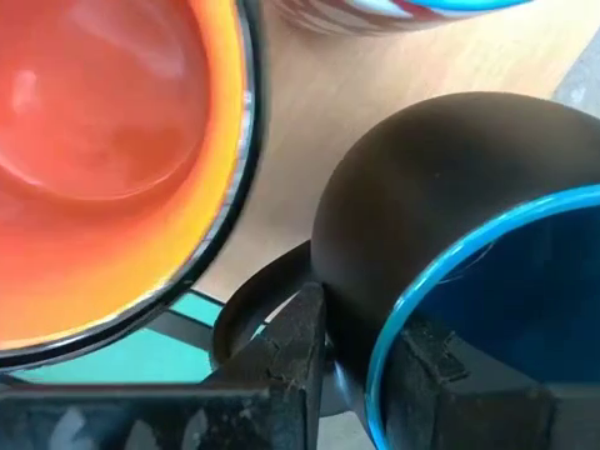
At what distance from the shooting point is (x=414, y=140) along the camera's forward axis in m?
0.098

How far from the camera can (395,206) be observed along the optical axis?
0.088 metres

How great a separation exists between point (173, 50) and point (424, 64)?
10.3 cm

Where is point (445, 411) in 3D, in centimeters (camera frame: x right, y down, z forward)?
(2.1, 2.7, 5.6)

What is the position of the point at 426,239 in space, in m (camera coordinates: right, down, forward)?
(0.024, 0.003, 0.077)

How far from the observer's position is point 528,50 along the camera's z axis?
179 millimetres

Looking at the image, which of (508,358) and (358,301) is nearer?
(358,301)

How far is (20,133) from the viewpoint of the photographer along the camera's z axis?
5.82 inches

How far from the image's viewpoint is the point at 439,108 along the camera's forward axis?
10.6cm

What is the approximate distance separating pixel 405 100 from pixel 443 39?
0.029 meters

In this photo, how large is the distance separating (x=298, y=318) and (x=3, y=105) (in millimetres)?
136

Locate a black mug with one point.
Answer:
(491, 250)

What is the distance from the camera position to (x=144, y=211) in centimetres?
15.0

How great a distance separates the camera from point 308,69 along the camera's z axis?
16.6cm

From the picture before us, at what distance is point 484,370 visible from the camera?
0.198 feet

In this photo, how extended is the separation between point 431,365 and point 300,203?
126mm

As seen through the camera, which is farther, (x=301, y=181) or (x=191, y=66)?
(x=301, y=181)

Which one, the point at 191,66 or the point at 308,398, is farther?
the point at 191,66
